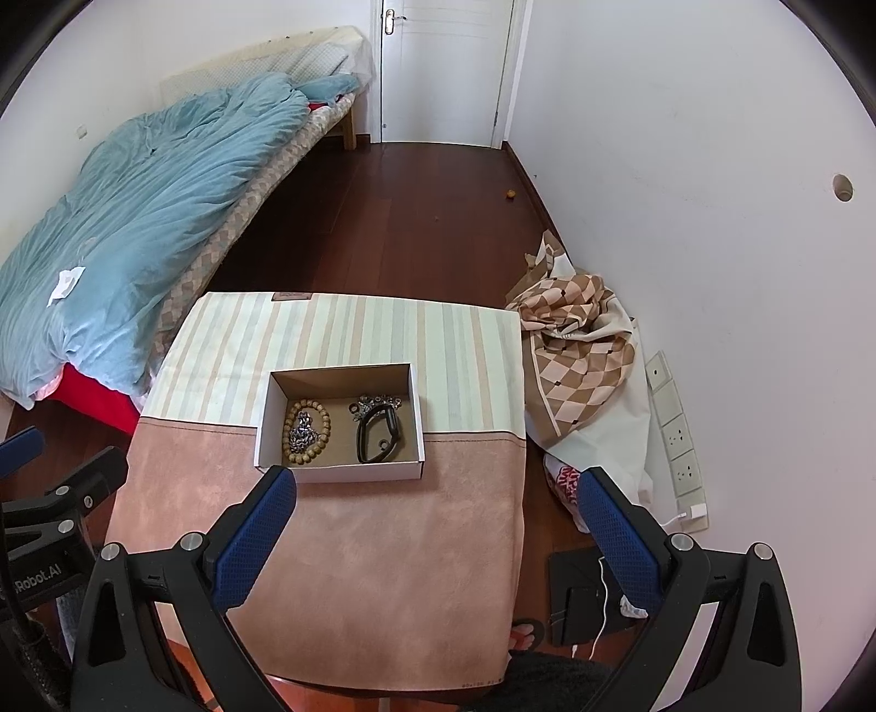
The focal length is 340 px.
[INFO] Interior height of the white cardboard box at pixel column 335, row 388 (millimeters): 70
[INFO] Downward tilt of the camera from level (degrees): 55
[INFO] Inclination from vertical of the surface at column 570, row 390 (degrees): 65
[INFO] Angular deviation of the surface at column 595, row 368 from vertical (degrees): 46
